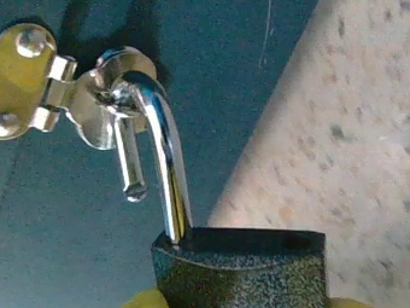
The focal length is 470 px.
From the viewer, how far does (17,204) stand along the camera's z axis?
10.5 centimetres

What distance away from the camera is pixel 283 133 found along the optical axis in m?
0.133

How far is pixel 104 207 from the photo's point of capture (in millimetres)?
120

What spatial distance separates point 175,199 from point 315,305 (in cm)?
3.2

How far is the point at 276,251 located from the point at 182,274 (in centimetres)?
1.8

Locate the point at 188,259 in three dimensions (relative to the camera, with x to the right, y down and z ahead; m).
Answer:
(-0.003, 0.019, 0.085)

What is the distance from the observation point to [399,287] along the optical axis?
104 mm

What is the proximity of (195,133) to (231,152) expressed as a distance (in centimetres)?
1.9

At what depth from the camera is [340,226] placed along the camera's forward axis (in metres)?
0.117

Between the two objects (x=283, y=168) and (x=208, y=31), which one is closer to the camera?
(x=208, y=31)

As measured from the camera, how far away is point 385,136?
110mm

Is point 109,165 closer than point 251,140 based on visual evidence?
Yes

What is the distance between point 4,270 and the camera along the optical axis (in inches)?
4.41

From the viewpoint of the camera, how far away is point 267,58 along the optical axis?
125mm

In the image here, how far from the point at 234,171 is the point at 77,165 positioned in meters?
0.052

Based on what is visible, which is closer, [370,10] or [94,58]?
[94,58]

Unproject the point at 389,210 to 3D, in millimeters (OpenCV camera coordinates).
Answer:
(43, 13, 107)
